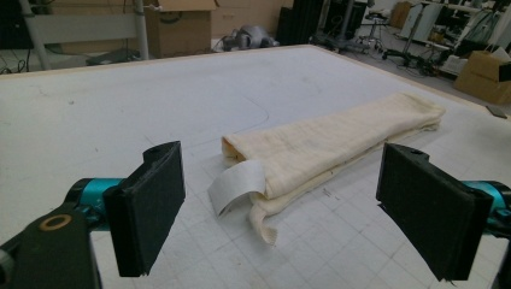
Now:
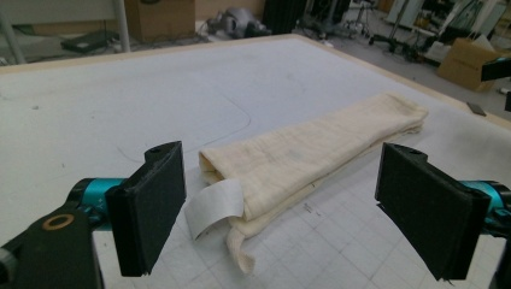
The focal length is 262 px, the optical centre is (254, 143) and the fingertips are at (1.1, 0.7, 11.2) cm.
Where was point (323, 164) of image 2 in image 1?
[341, 151]
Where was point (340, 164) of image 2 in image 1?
[357, 153]
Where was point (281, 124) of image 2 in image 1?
[298, 119]
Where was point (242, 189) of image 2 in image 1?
[264, 170]
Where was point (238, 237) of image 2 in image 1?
[259, 213]
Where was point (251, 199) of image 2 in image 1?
[272, 179]
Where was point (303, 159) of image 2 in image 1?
[321, 147]
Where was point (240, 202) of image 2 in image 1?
[262, 180]
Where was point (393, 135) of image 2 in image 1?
[410, 131]
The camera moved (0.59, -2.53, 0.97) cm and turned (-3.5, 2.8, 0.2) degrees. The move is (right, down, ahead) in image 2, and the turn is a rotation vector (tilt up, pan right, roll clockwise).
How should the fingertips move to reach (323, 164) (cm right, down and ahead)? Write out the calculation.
Same point in image 1: (341, 151)
Lens distortion: small
Without the rotation = (341, 151) rotated by (3.5, -2.8, -0.2) degrees = (327, 135)
Shift in y = 135 - 164 = -29 px
Pixels from centre = 135 - 143 = -8 px
Depth = (focal length · move down - pixels from centre · move ahead) / shift = (262 · (-2.53) - (-8) · 0.97) / (-29) = (-662.86 - (-7.76)) / (-29) = -655.1 / (-29) = 22.6 cm
Right of the camera = (x - centre x) · depth / focal length = (323 - 254) · 22.6 / 262 = 6.0 cm
Down from the camera = (y - centre y) · depth / focal length = (164 - 143) · 22.6 / 262 = 1.8 cm
Offset = (right, down, depth) - fingertips = (6.0, 1.8, 22.6) - (1.1, 0.7, 11.2) = (4.9, 1.1, 11.4) cm
Is that point where the fingertips would close? no
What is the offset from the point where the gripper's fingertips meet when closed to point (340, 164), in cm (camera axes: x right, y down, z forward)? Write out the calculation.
Same point in image 1: (357, 153)
Lens distortion: small
Without the rotation = (357, 153) rotated by (3.5, -2.8, -0.2) degrees = (342, 137)
Shift in y = 137 - 164 = -27 px
Pixels from centre = 137 - 143 = -6 px
Depth = (focal length · move down - pixels from centre · move ahead) / shift = (262 · (-2.53) - (-6) · 0.97) / (-27) = (-662.86 - (-5.82)) / (-27) = -657.04 / (-27) = 24.3 cm
Right of the camera = (x - centre x) · depth / focal length = (340 - 254) · 24.3 / 262 = 8.0 cm
Down from the camera = (y - centre y) · depth / focal length = (164 - 143) · 24.3 / 262 = 1.9 cm
Offset = (right, down, depth) - fingertips = (8.0, 1.9, 24.3) - (1.1, 0.7, 11.2) = (6.9, 1.2, 13.1) cm
Is that point where the fingertips would close? no
